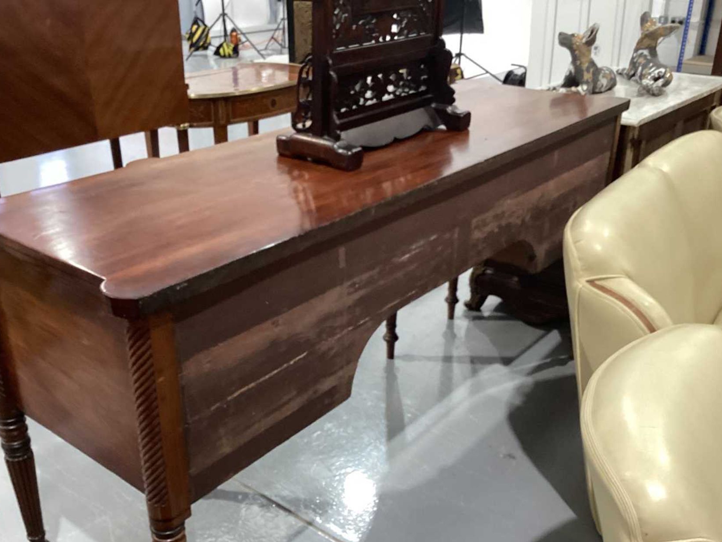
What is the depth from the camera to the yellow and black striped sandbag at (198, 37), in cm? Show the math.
Opposite edges: (197, 17), (199, 51)
True size across the view ~ 36.0 cm
Size in the image = sqrt((199 - 197)**2 + (51 - 17)**2) = 34 px
Focal length ~ 750 px
Depth = focal length * true size / size in the image = 750 * 36.0 / 34 = 794.1 cm
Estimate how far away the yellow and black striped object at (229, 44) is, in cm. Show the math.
Opposite edges: (233, 28), (233, 57)
True size across the view ~ 30.3 cm
Size in the image = 57 - 28 = 29 px
Depth = focal length * true size / size in the image = 750 * 30.3 / 29 = 783.6 cm
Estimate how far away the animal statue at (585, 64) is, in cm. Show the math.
Opposite edges: (593, 23), (593, 94)
True size across the view ~ 24.3 cm
Size in the image = 94 - 23 = 71 px
Depth = focal length * true size / size in the image = 750 * 24.3 / 71 = 256.7 cm
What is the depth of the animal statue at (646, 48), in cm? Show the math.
Opposite edges: (677, 23), (647, 94)
True size across the view ~ 27.8 cm
Size in the image = sqrt((677 - 647)**2 + (94 - 23)**2) = 77 px
Depth = focal length * true size / size in the image = 750 * 27.8 / 77 = 270.8 cm
